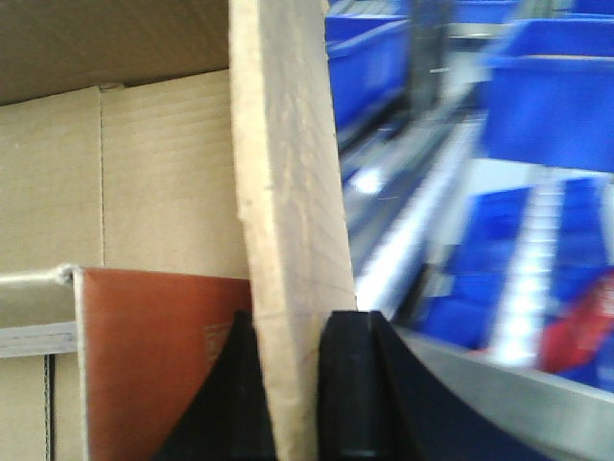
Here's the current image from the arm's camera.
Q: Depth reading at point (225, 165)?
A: 0.301 m
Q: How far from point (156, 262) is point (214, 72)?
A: 0.126 m
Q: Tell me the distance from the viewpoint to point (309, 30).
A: 0.160 m
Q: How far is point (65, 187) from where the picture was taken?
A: 0.320 m
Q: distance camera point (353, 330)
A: 0.101 m
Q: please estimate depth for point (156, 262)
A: 0.291 m
